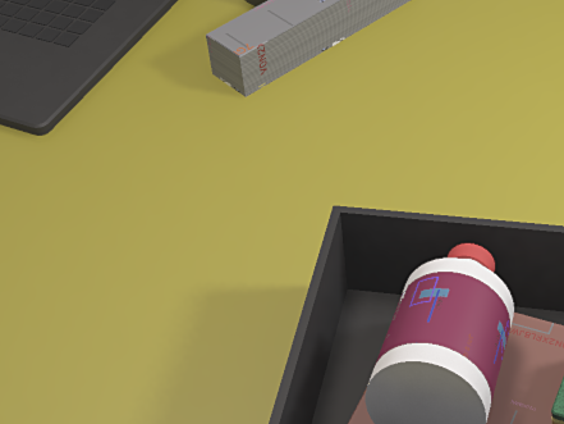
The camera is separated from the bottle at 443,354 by 0.677 meters.
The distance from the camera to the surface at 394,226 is 0.818 meters.
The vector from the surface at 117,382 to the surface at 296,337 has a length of 0.149 meters.
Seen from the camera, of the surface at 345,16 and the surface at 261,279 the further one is the surface at 345,16.
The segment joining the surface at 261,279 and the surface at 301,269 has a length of 0.029 meters.
